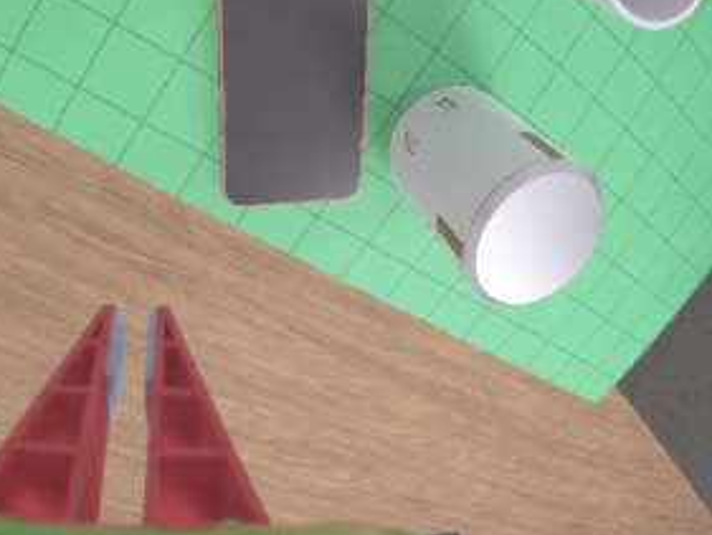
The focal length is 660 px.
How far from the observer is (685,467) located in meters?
0.63

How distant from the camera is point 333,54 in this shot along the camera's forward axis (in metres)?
0.32

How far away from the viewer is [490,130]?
303 millimetres

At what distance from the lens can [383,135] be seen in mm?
363

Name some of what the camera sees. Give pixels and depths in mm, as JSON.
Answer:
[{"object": "phone", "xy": [292, 49], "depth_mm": 313}, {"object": "can", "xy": [495, 193], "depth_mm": 273}]

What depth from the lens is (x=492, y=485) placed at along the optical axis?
1709mm

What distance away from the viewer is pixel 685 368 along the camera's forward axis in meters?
0.68
